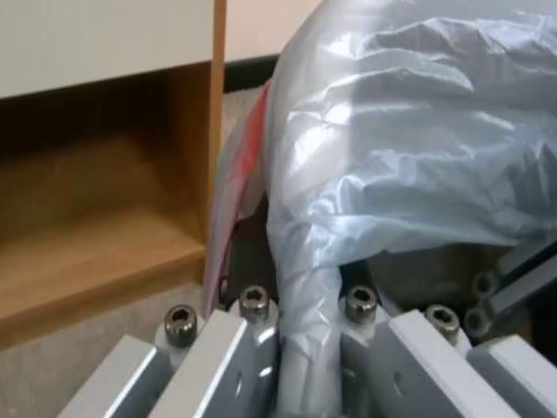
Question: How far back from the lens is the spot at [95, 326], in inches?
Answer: 18.3 in

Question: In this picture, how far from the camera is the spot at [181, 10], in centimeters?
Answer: 25.1 cm

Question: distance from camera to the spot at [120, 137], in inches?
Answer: 21.3 in

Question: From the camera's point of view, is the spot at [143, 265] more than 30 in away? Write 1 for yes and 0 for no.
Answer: 0

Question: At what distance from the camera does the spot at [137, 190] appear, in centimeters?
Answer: 49.9 cm

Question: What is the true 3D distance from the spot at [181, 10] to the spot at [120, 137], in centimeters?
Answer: 33.7 cm

